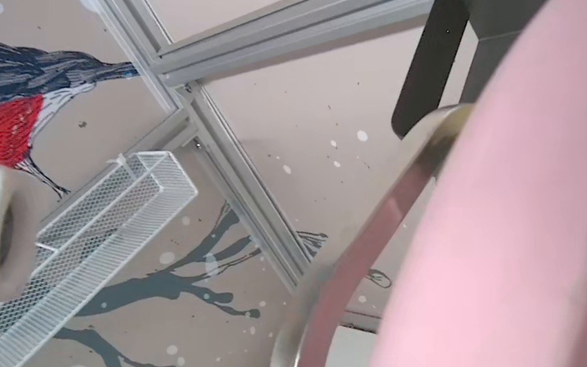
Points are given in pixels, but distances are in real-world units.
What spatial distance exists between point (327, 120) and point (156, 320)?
32.2 cm

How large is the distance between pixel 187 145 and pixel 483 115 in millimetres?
616

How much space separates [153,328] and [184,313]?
0.044 metres

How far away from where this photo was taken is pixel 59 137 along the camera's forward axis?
58.2 centimetres

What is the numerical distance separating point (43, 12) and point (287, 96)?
10.35 inches

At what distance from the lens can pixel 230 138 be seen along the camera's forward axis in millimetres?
680

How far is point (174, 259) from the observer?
2.174ft

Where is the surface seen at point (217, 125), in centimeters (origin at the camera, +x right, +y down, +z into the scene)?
(-9.3, -6.5, 66.8)

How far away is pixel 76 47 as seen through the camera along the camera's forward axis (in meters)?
0.596

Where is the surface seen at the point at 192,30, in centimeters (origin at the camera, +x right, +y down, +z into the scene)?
(-10.8, -15.5, 59.3)

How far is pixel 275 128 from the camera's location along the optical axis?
2.029 ft

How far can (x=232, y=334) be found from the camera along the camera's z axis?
0.713 m

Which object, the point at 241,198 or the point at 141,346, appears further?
the point at 241,198

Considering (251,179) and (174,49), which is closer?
(174,49)

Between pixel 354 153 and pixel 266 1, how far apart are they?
0.171 m

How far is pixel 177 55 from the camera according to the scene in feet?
1.916

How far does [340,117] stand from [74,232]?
0.299 m

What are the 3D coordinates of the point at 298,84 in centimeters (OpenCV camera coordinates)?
(0.9, -9.6, 55.1)

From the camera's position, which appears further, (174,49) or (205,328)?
(205,328)

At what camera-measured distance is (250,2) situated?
517 millimetres

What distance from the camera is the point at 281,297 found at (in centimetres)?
77.1
